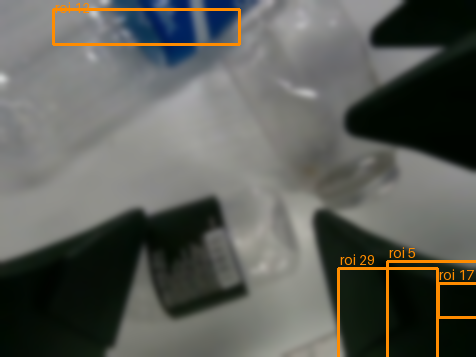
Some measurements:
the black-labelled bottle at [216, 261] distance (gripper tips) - 24 millimetres
